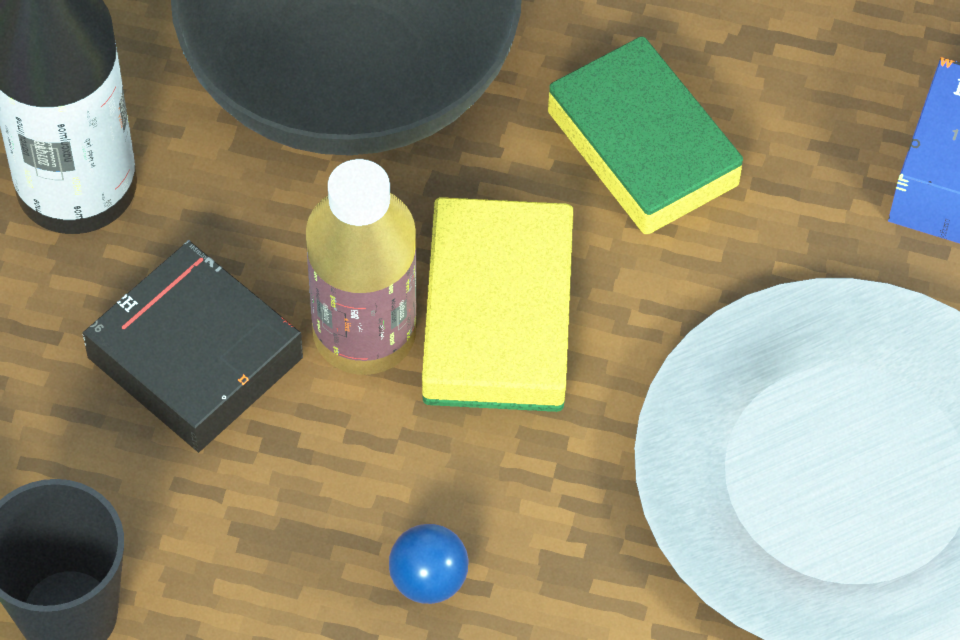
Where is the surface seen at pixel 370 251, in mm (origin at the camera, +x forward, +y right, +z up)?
(1437, -54, 34)

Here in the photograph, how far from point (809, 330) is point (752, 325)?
30 millimetres

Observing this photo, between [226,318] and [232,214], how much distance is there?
8.7 centimetres

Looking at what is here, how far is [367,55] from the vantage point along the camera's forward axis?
64.05 inches

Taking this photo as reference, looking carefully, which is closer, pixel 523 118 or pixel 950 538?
pixel 950 538

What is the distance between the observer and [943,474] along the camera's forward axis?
59.03 inches

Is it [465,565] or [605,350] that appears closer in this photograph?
[465,565]

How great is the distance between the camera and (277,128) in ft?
5.011

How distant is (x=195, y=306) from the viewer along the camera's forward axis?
4.971ft

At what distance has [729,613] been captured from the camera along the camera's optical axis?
56.93 inches

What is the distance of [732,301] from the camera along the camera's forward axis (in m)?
1.554

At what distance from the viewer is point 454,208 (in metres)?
1.550

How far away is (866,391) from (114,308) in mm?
395

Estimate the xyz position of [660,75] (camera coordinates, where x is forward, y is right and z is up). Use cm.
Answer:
(159.6, 9.9, 13.4)

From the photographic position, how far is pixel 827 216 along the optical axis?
1.582 metres

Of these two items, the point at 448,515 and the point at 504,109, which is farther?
the point at 504,109

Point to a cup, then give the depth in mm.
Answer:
[60,560], 1456 mm

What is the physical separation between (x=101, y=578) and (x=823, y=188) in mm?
448
